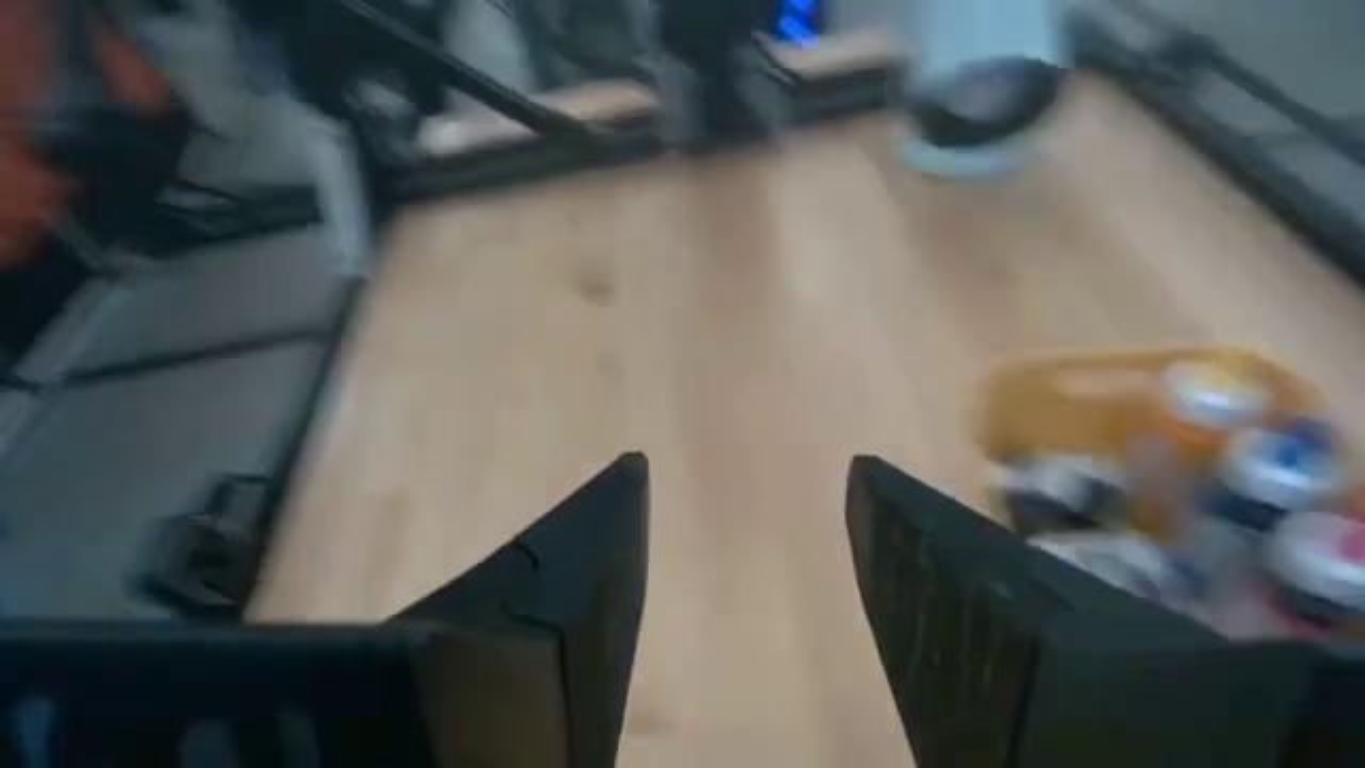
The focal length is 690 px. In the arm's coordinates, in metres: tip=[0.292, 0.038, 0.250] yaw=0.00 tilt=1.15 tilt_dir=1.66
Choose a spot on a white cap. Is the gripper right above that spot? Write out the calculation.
White cap: pixel (1314, 553)
Where the gripper would land: below the picture
Gap right in the picture ≈ 0.189 m
Gap up in the picture ≈ 0.067 m
Picture right, in the arm's axes = (cos(yaw), sin(yaw)) = (cos(0.00), sin(0.00)) = (1.000, 0.000)
Picture up, in the arm's axes = (-sin(yaw), cos(yaw)) = (0.000, 1.000)
Move = gap right × picture right + gap up × picture up = 0.189 × (1.000, 0.000) + 0.067 × (0.000, 1.000) = (0.189, 0.067) m
Goal = tip + move = (0.292, 0.038) + (0.189, 0.067) = (0.481, 0.105) m
Distance to move = √(0.189² + 0.067²) = 0.201 m
Lined up (within 0.02 m)? 0.201 ≥ 0.02, so no
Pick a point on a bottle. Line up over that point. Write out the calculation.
Bottle: pixel (1210, 402)
Where the gripper would land: below the picture
Gap right in the picture ≈ 0.187 m
Gap up in the picture ≈ 0.136 m
Picture right, in the arm's axes = (cos(yaw), sin(yaw)) = (cos(0.00), sin(0.00)) = (1.000, 0.000)
Picture up, in the arm's axes = (-sin(yaw), cos(yaw)) = (0.000, 1.000)
Move = gap right × picture right + gap up × picture up = 0.187 × (1.000, 0.000) + 0.136 × (0.000, 1.000) = (0.187, 0.136) m
Goal = tip + move = (0.292, 0.038) + (0.187, 0.136) = (0.479, 0.174) m
Distance to move = √(0.187² + 0.136²) = 0.231 m
Already lined up (within 0.02 m)? 0.231 ≥ 0.02, so no
